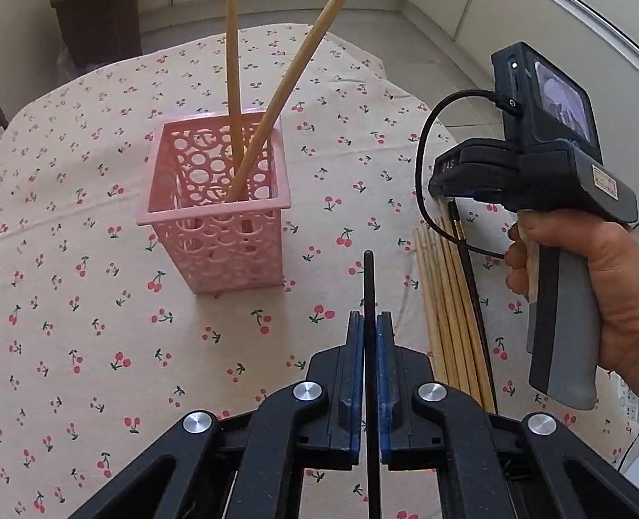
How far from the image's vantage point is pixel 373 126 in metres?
0.347

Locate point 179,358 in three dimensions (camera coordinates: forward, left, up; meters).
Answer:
(0.224, 0.099, -0.068)

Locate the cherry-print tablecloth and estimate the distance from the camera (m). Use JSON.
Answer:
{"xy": [88, 321], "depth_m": 0.227}

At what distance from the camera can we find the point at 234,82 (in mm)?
180

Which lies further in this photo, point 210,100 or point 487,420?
point 210,100

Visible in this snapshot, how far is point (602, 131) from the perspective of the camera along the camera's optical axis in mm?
502

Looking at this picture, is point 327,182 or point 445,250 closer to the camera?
point 445,250

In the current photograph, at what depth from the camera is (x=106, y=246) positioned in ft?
0.848

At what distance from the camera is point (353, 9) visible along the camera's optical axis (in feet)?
3.458

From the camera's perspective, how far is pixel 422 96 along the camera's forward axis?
0.818 metres

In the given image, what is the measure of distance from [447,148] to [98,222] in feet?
1.158

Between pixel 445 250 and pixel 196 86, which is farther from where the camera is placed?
pixel 196 86

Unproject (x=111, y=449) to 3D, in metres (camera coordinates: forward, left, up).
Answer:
(0.185, 0.149, -0.131)

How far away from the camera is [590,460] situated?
4.7cm

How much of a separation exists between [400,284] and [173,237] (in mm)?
167

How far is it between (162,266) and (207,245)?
0.304ft

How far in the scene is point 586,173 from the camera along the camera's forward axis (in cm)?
12.2
